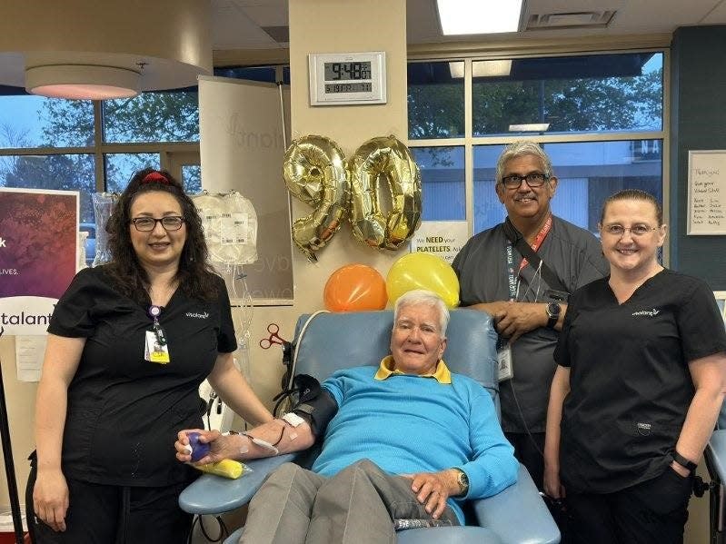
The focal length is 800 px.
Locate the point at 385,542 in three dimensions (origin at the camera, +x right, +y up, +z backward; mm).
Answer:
(49, -580, -1703)

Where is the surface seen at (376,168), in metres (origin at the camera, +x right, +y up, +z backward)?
(0.05, 0.39, -3.01)

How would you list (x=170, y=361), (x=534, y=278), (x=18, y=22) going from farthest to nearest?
(x=18, y=22) > (x=534, y=278) > (x=170, y=361)

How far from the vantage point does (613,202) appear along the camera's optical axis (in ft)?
6.88

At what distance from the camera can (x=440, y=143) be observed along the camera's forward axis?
6.44 metres

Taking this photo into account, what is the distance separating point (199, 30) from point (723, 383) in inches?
138

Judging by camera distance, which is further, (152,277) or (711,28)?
(711,28)

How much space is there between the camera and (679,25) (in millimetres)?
5746

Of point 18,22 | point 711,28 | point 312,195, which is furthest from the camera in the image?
point 711,28

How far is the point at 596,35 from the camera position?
6066mm

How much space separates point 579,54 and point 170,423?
5.24m

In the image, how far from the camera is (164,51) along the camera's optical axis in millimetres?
4242

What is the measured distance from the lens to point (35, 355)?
2.87 metres

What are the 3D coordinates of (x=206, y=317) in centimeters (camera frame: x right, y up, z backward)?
(-41, -12, -210)

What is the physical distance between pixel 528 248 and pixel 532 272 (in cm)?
8

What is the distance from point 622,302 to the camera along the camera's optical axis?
209 cm

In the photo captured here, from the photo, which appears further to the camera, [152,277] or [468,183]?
[468,183]

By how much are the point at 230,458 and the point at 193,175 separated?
526cm

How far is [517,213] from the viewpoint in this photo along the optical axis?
8.39ft

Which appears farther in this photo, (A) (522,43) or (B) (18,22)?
(A) (522,43)

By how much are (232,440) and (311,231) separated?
111cm

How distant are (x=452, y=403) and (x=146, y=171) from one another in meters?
1.07

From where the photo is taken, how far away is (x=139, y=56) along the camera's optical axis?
4.20 m
